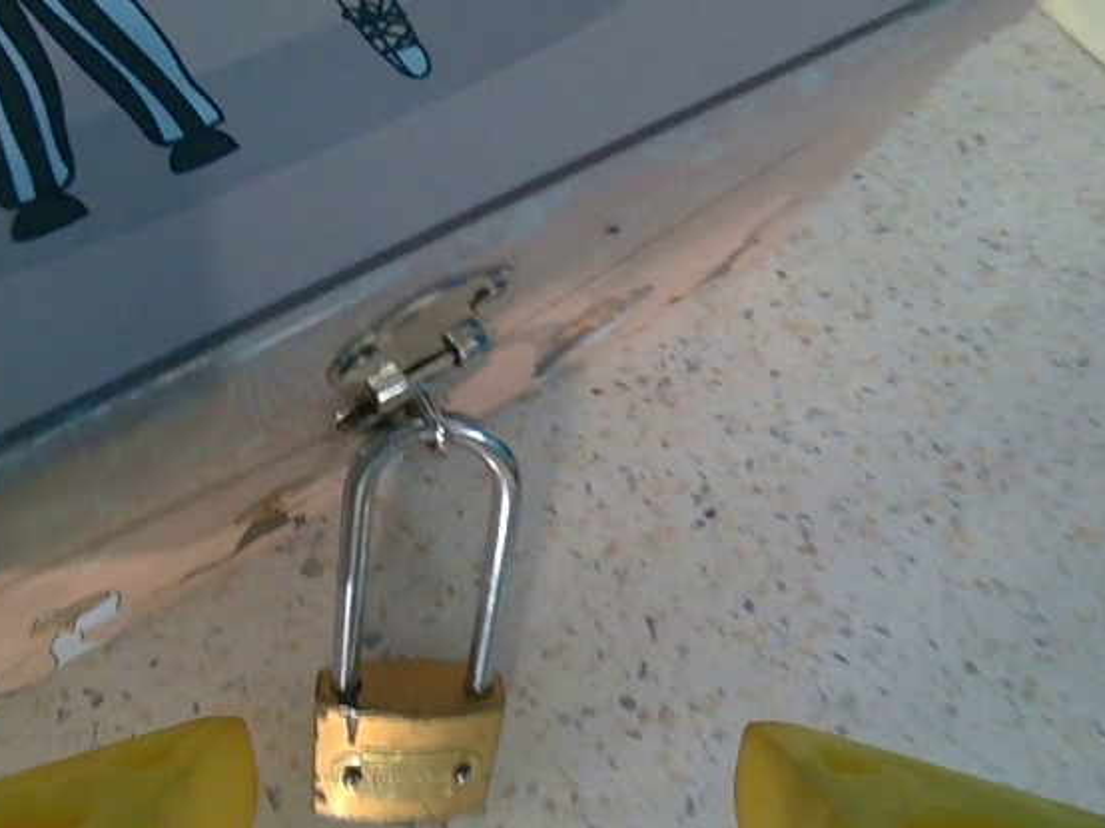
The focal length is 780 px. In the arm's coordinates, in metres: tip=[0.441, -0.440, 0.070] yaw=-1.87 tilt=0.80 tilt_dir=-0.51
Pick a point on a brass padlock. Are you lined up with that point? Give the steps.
Brass padlock: at (409, 741)
Where the gripper would land, going straight down: (454, 754)
Gap right in the image ≈ -0.008 m
Gap up in the image ≈ 0.002 m
Image right, in the arm's axes = (cos(yaw), sin(yaw)) = (cos(-1.87), sin(-1.87)) = (-0.295, -0.956)
Image up, in the arm's axes = (-sin(yaw), cos(yaw)) = (0.956, -0.295)
Move = gap right × image right + gap up × image up = -0.008 × (-0.295, -0.956) + 0.002 × (0.956, -0.295) = (0.004, 0.007) m
Goal = tip + move = (0.441, -0.440) + (0.004, 0.007) = (0.445, -0.433) m
Distance to move = √(0.004² + 0.007²) = 0.008 m
Lined up (within 0.02 m)? 0.008 < 0.02, so yes
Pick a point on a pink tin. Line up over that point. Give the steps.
Pink tin: at (144, 220)
Where the gripper would land, going straight down: (454, 754)
Gap right in the image ≈ -0.040 m
Gap up in the image ≈ 0.047 m
Image right, in the arm's axes = (cos(yaw), sin(yaw)) = (cos(-1.87), sin(-1.87)) = (-0.295, -0.956)
Image up, in the arm's axes = (-sin(yaw), cos(yaw)) = (0.956, -0.295)
Move = gap right × image right + gap up × image up = -0.040 × (-0.295, -0.956) + 0.047 × (0.956, -0.295) = (0.057, 0.024) m
Goal = tip + move = (0.441, -0.440) + (0.057, 0.024) = (0.498, -0.416) m
Distance to move = √(0.057² + 0.024²) = 0.062 m
Already lined up (within 0.02 m)? 0.062 ≥ 0.02, so no
